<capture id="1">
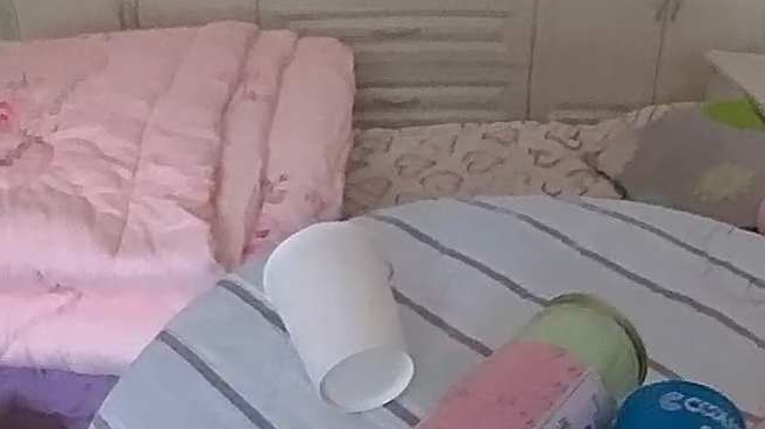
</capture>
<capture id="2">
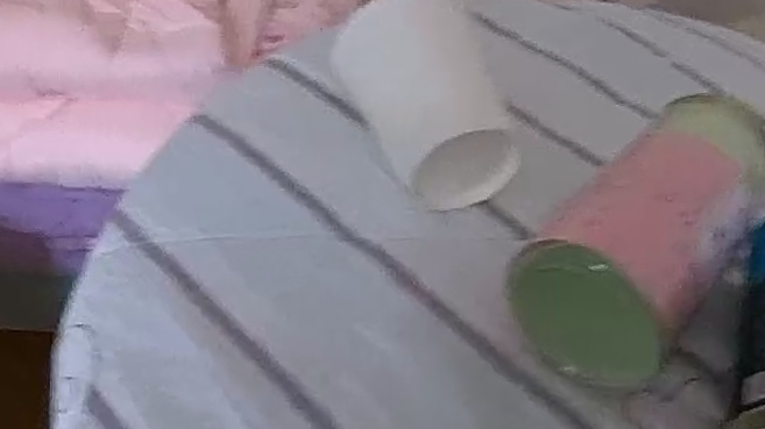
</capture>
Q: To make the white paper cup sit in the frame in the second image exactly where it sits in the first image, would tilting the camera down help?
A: no
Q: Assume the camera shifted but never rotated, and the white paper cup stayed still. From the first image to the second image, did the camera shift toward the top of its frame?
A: no
